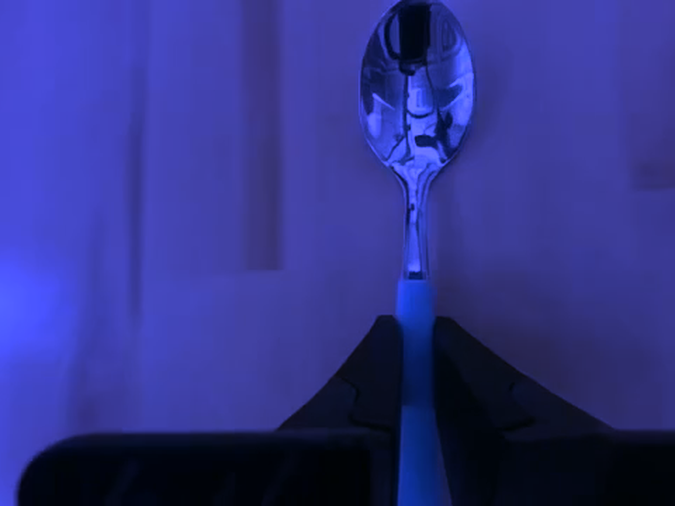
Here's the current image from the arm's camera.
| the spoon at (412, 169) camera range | 0.106m. |
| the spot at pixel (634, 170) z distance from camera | 0.098m. |
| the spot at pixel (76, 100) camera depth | 0.142m. |
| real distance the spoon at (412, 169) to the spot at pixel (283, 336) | 0.052m. |
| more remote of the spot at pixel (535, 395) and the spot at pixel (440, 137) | The spot at pixel (440, 137). |
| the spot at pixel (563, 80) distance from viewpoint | 0.105m. |
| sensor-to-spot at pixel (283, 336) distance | 0.116m. |
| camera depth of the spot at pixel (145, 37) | 0.138m. |
